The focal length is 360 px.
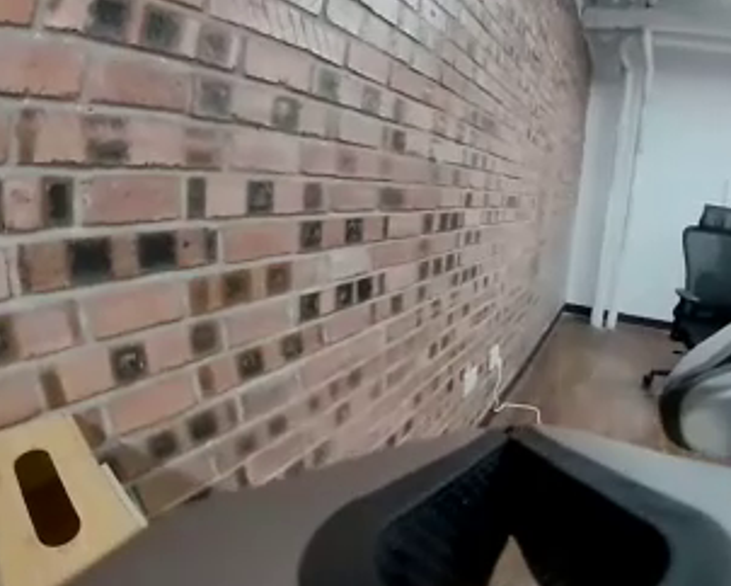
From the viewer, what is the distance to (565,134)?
1878mm

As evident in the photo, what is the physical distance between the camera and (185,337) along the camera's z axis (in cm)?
47.7

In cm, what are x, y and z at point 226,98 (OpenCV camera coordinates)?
(-18.4, -23.0, 43.0)

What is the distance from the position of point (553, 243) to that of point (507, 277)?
893mm

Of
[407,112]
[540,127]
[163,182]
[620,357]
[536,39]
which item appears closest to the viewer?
[163,182]

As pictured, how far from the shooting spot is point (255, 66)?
0.441m

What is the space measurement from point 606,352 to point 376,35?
2.510 metres

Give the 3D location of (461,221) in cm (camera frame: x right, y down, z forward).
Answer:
(26.4, -20.2, 99.8)

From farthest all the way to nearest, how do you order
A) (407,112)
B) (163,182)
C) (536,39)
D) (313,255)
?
1. (536,39)
2. (407,112)
3. (313,255)
4. (163,182)

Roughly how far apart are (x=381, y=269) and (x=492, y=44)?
2.546 feet

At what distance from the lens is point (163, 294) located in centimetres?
44.4

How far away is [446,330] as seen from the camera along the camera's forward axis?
106.0cm

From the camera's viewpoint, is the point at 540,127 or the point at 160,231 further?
the point at 540,127

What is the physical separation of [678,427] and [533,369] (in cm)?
221.1

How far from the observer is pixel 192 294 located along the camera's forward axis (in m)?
0.473

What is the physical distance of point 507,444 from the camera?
10.1 centimetres

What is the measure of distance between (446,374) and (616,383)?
142.4 centimetres

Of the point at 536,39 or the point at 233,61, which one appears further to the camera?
the point at 536,39

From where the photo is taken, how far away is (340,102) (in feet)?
1.850

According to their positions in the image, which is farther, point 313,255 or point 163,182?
point 313,255

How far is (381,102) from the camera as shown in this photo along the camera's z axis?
63.5cm

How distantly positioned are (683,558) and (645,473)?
0.029m

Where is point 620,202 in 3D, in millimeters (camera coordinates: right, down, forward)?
(1964, -700, 2323)
